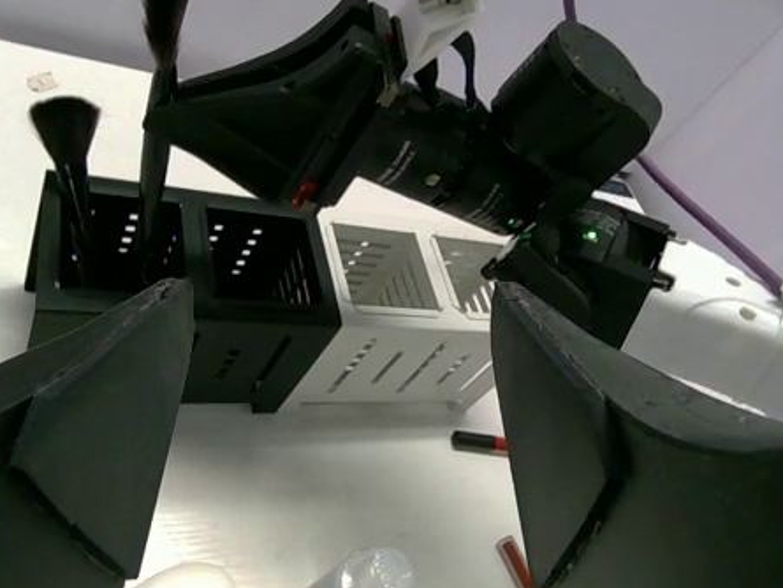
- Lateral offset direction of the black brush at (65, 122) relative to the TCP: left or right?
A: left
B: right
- A: left
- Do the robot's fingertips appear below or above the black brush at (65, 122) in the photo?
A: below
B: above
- A: below
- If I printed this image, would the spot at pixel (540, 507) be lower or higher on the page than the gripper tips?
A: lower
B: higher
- A: lower
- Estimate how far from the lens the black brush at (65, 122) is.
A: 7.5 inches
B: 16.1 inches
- B: 16.1 inches
